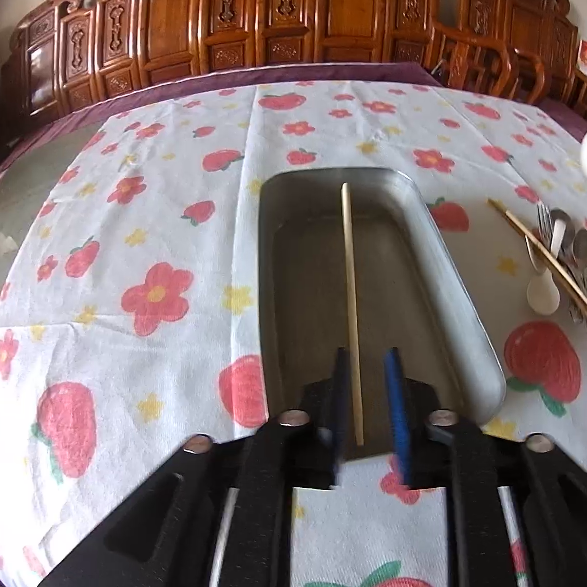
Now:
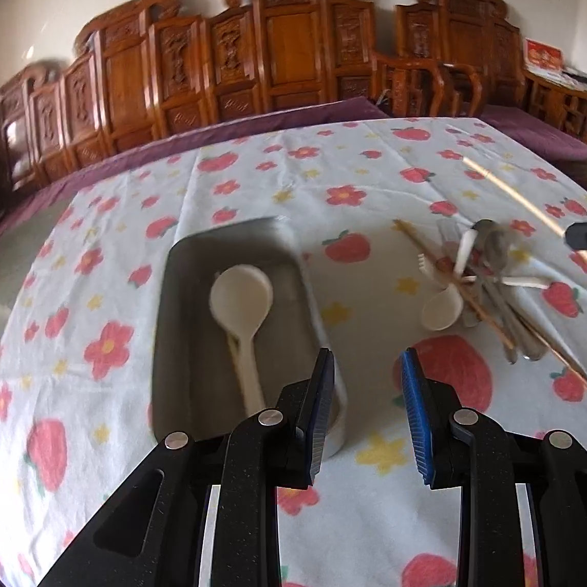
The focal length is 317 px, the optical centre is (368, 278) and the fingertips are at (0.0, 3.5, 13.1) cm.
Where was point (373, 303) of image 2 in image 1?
[480, 278]
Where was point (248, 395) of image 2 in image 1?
[356, 365]
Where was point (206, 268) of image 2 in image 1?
[293, 213]
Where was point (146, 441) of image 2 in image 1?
[219, 421]
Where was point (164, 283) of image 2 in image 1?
[245, 223]
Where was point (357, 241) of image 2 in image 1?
[454, 210]
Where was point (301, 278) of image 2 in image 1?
[412, 238]
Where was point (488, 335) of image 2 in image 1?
[578, 326]
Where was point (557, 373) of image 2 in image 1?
out of view
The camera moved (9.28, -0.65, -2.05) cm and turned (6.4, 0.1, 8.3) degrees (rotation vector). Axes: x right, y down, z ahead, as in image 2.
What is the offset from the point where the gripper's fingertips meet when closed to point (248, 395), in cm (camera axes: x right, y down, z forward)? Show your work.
In image 1: (356, 365)
Lens distortion: too large to triangulate
Estimated depth ≈ 19.4 cm
Right of the camera ≈ -8.2 cm
Down from the camera ≈ 7.9 cm
From the fingertips = (right, down, depth) - fingertips = (-8.2, 7.9, 19.4) - (0.0, 3.5, 13.1) = (-8.2, 4.4, 6.3) cm
Is that point where the fingertips would close? no
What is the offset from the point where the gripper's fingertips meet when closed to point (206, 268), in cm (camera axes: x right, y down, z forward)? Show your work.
In image 1: (293, 213)
Lens distortion: too large to triangulate
Estimated depth ≈ 28.5 cm
Right of the camera ≈ -16.1 cm
Down from the camera ≈ -1.0 cm
From the fingertips = (right, down, depth) - fingertips = (-16.1, -1.0, 28.5) - (0.0, 3.5, 13.1) = (-16.1, -4.5, 15.4) cm
Is that point where the fingertips would close? no
